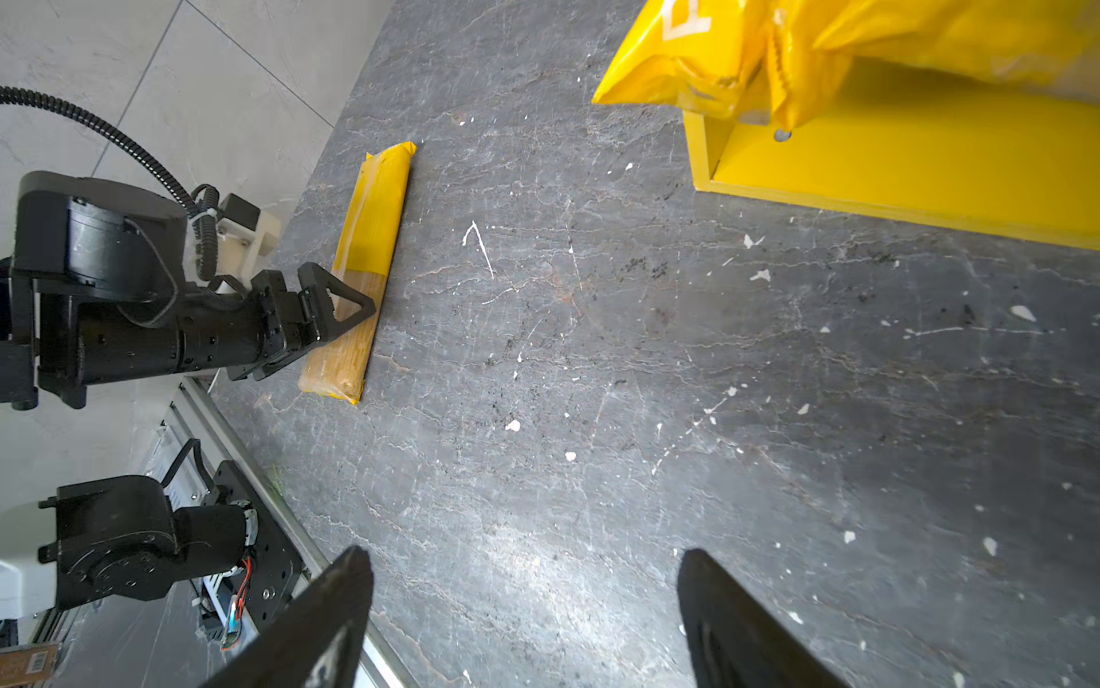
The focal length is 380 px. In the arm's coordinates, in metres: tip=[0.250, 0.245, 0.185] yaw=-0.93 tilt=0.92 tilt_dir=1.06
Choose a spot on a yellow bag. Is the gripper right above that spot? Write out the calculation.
Yellow bag: pixel (689, 55)
Spot straight below the gripper: (654, 518)
Error right in the image ≈ 0.055 m
Error up in the image ≈ 0.127 m
Image right, in the arm's axes = (cos(yaw), sin(yaw)) = (cos(-0.93), sin(-0.93)) = (0.598, -0.802)
Image up, in the arm's axes = (-sin(yaw), cos(yaw)) = (0.802, 0.598)
Move = error right * image right + error up * image up = 0.055 * (0.598, -0.802) + 0.127 * (0.802, 0.598) = (0.135, 0.032) m
Goal = tip + move = (0.250, 0.245) + (0.135, 0.032) = (0.385, 0.277) m
Distance to move = sqrt(0.135^2 + 0.032^2) = 0.139 m
Lined up (within 0.02 m)? 0.139 >= 0.02, so no
